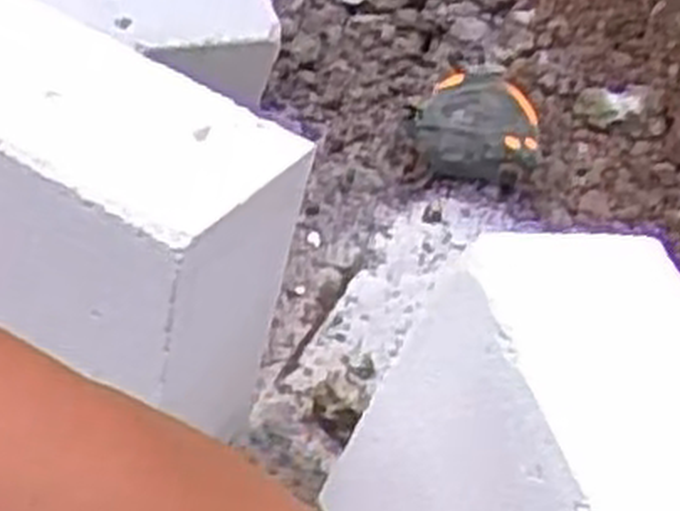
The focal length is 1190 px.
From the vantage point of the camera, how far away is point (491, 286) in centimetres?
45.9

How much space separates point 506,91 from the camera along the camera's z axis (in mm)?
761

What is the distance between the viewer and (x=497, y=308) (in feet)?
1.48

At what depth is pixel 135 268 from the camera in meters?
0.49

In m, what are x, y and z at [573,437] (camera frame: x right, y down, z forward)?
(0.081, 0.063, 0.412)

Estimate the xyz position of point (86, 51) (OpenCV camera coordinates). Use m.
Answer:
(-0.113, -0.091, 0.540)

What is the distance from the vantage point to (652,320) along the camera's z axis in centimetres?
45.7

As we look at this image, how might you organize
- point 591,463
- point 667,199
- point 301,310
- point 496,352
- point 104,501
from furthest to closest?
1. point 667,199
2. point 301,310
3. point 496,352
4. point 591,463
5. point 104,501

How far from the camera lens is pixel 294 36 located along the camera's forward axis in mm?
852

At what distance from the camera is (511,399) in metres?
0.44

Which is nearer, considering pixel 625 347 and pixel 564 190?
pixel 625 347

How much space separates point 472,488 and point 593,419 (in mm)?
72

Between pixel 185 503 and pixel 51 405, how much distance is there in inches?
1.07

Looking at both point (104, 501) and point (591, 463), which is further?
point (591, 463)

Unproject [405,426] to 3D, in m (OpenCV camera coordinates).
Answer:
(0.028, 0.073, 0.510)

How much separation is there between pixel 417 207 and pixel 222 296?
0.830 feet

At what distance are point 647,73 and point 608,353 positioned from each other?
0.44 m

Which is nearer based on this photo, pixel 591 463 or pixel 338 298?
pixel 591 463

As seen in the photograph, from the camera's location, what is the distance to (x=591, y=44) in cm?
84.1

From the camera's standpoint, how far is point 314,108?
823 mm

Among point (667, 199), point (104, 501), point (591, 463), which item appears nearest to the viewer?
point (104, 501)

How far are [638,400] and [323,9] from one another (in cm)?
52.2

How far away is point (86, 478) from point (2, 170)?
1.088ft
